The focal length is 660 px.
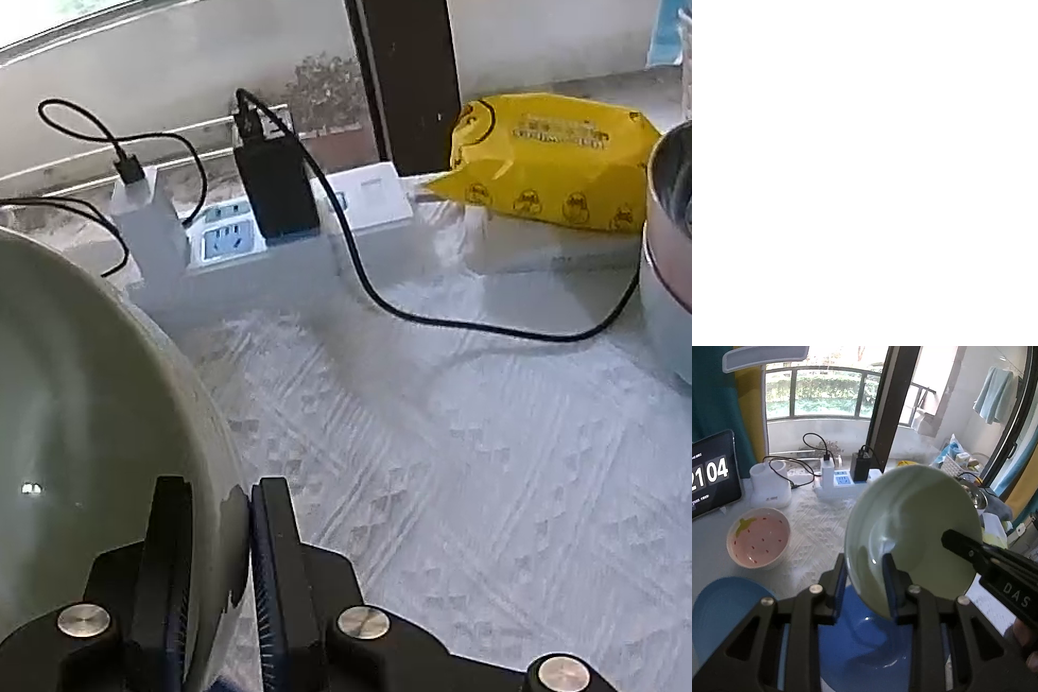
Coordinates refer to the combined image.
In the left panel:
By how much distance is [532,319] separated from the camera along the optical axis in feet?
1.164

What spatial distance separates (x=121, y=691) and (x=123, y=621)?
0.010 metres

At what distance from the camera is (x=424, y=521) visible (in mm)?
289

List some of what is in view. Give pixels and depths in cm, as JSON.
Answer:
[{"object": "yellow wipes pack", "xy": [545, 160], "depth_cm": 34.6}]

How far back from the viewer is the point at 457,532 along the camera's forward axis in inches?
11.10

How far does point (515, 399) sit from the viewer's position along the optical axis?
1.059 ft

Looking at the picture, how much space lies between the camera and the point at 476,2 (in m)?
1.664

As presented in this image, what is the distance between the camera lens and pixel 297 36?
170.4 cm

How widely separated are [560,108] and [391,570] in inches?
10.95

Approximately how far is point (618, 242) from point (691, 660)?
227mm

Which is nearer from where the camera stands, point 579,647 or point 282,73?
point 579,647

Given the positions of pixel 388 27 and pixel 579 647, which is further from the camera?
pixel 388 27

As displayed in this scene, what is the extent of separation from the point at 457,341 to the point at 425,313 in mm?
29

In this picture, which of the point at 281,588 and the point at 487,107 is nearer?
the point at 281,588

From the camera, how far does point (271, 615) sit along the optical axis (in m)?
0.084

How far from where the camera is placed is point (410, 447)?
0.317 m

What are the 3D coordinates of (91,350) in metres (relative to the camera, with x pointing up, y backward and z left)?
(-0.001, -0.142, 0.058)

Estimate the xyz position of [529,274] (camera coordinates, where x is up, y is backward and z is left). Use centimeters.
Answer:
(4.1, -37.6, -11.0)
